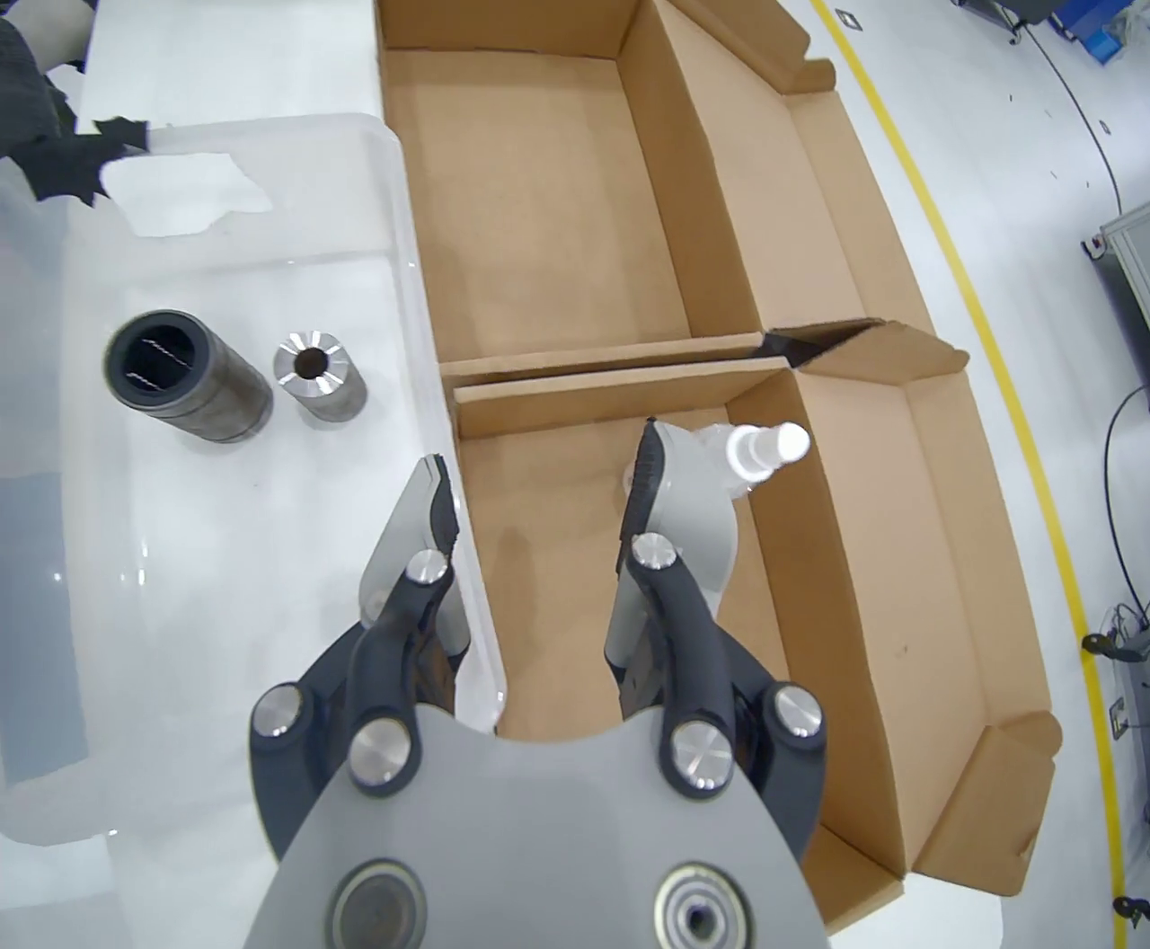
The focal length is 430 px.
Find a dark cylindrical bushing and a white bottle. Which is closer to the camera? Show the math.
Dark cylindrical bushing: pixel (165, 364), depth ~ 22.2 cm
White bottle: pixel (744, 453), depth ~ 18.9 cm
Depths: 18.9 < 22.2
Closer: white bottle
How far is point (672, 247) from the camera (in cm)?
34.2
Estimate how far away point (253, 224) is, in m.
0.247
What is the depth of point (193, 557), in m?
0.242
